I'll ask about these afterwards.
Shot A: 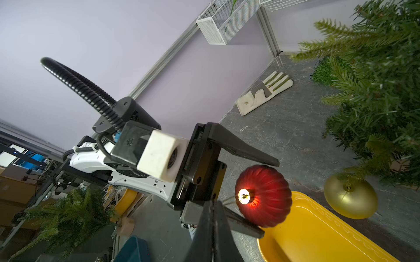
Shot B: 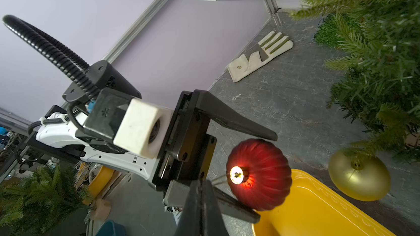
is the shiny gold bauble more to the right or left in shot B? right
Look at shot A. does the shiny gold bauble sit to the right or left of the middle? right
